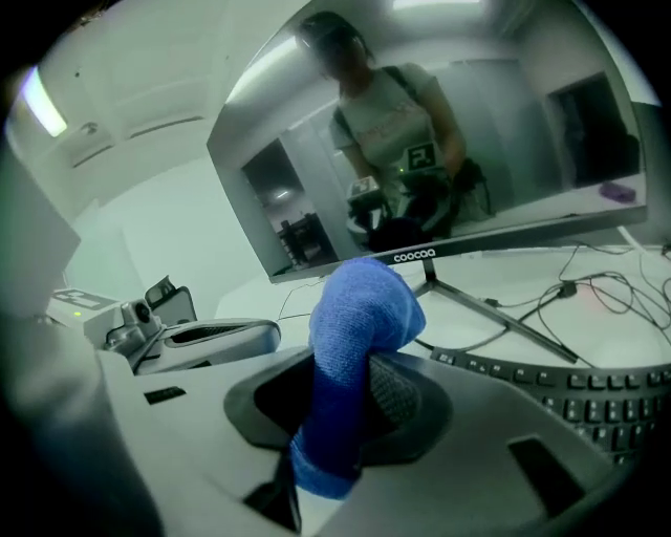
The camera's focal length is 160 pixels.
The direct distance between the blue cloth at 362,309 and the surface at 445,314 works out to 16.8 centimetres.
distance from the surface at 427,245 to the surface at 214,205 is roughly 219.2 centimetres
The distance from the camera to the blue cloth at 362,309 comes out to 8.5 centimetres.
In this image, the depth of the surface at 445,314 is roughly 18.5 centimetres.
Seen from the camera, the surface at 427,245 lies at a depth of 14.8 centimetres.
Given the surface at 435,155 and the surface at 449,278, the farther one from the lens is the surface at 449,278.
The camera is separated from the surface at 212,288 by 152.1 centimetres.
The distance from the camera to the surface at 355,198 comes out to 17.6 centimetres.
